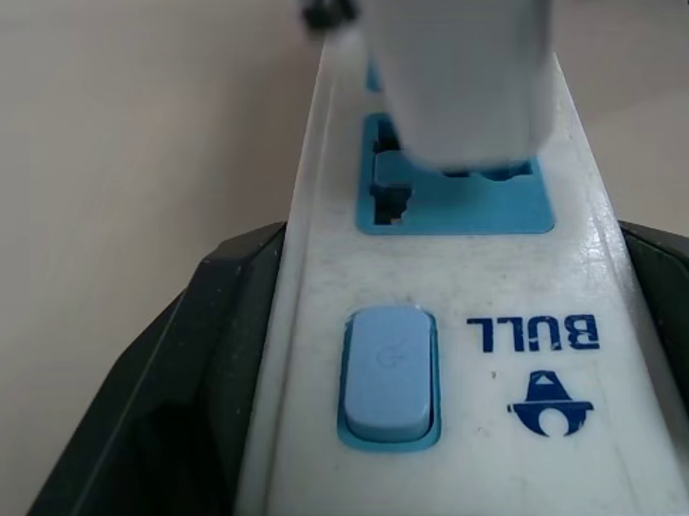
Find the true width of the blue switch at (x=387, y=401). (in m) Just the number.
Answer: 0.012
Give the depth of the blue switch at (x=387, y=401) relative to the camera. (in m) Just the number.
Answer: 0.069
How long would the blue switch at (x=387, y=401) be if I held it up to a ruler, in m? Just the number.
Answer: 0.018
